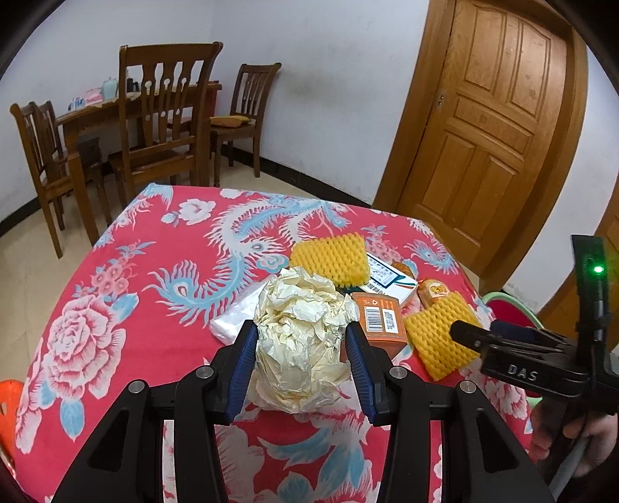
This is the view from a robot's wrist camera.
Prompt: Quick check: how far is the spot at [385, 172] from the spot at [306, 89]? In cm, please. Tell me briefly.
Response: Best guess: 78.5 cm.

Prompt: Length of the straight line joining the spot at [391, 423] and the spot at [397, 141]? In cm, please. Tell me briefly.
Response: Straight line: 139.1 cm.

Prompt: Calculate the distance from the spot at [473, 118] to the spot at [219, 288]. In cm, please. Answer in a sentence.
Response: The distance is about 159.7 cm.

Prompt: Estimate depth: the spot at [391, 423]. In cm, please. Tell me briefly.
Response: Somewhere near 6.0 cm.

Prompt: Camera distance of the spot at [385, 172]? In cm, please. Answer in a sentence.
Response: I'd estimate 126.6 cm.

Prompt: farther from camera: the spot at [425, 361] or the spot at [473, 118]? Answer in a sentence.
Response: The spot at [473, 118] is the farther one.

